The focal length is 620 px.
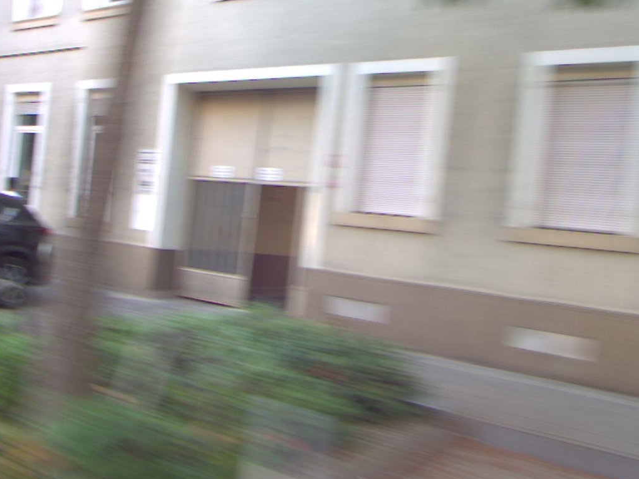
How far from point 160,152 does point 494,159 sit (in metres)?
5.76

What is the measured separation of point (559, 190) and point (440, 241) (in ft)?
5.14

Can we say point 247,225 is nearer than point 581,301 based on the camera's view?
No

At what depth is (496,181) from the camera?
7.86m

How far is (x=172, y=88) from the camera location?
35.2ft

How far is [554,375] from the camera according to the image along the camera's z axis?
24.0 ft

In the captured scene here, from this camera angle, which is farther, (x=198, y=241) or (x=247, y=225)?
(x=247, y=225)

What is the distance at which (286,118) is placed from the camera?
407 inches

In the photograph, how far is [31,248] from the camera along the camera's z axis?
8.81 meters

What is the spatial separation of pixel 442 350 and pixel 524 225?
185 cm

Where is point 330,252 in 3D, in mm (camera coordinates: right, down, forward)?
(155, 182, 9020)

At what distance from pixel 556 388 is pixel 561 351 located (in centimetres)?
57

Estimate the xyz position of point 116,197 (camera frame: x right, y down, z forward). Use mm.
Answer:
(-1012, -200, 3056)

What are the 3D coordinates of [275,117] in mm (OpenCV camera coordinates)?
(-752, -1985, 10475)

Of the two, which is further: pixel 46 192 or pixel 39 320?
pixel 46 192

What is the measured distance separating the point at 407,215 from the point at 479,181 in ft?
3.63

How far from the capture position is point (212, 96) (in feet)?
36.9

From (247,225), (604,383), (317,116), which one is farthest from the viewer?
(247,225)

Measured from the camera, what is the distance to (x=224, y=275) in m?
10.8

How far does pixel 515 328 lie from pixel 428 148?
2.59 meters

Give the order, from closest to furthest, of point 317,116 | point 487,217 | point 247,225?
1. point 487,217
2. point 317,116
3. point 247,225

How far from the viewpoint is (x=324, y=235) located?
907cm

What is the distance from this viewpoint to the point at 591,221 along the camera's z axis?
745 centimetres
